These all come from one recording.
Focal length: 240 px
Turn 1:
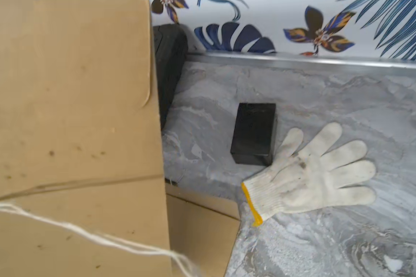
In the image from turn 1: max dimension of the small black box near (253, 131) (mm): 109
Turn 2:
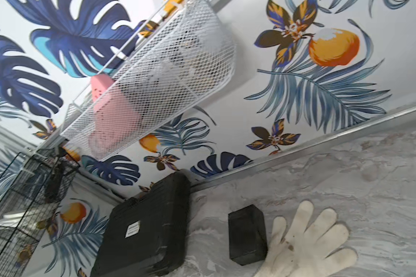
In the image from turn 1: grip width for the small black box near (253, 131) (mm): 75
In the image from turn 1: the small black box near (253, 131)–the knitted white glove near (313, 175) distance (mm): 123
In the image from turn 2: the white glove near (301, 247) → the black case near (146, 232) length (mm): 437
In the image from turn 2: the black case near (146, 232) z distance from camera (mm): 712
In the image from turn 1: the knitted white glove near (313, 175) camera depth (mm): 413
